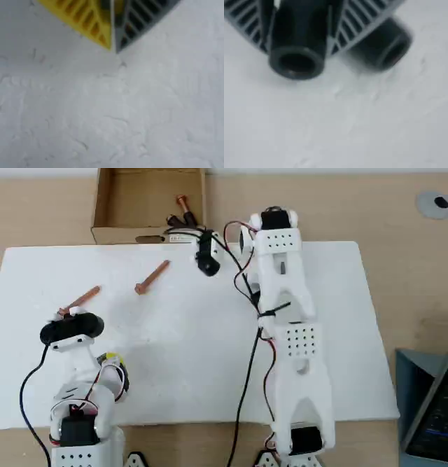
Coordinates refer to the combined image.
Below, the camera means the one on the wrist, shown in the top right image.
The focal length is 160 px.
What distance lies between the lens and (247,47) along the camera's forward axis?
0.125 meters

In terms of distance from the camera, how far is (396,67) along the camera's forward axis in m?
0.140

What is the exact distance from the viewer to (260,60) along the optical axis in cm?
13.0
